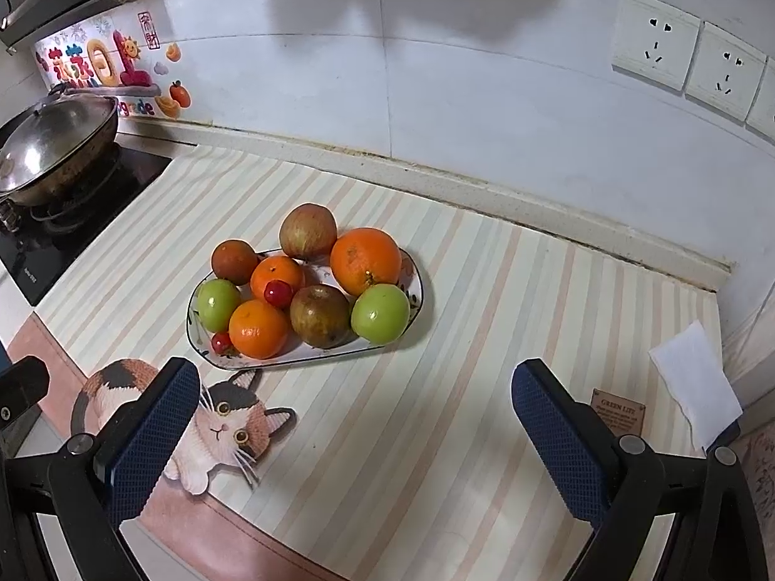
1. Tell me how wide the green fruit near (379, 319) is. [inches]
About 2.1 inches, judging by the image.
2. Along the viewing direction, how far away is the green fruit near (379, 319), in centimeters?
Maybe 36.4 centimeters.
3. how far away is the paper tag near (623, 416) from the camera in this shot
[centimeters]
31.6 centimeters or so.
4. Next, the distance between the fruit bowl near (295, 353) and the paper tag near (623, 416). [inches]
Estimated: 14.6 inches.
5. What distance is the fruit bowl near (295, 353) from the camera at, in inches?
Roughly 15.9 inches from the viewpoint.
